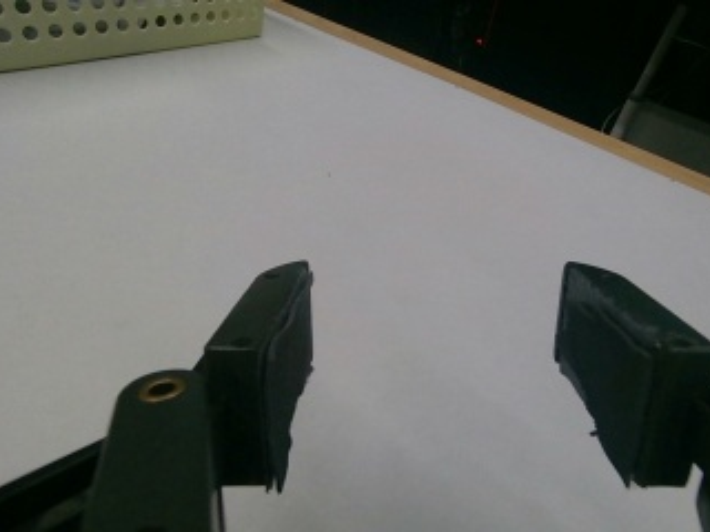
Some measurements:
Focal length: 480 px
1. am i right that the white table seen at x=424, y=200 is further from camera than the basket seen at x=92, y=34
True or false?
False
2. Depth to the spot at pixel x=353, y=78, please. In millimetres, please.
417 millimetres
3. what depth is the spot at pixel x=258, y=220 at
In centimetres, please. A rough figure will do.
25 centimetres
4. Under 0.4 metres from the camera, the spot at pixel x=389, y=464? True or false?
True
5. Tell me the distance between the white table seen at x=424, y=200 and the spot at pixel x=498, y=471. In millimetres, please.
164 millimetres
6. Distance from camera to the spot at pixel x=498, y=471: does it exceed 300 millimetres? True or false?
False
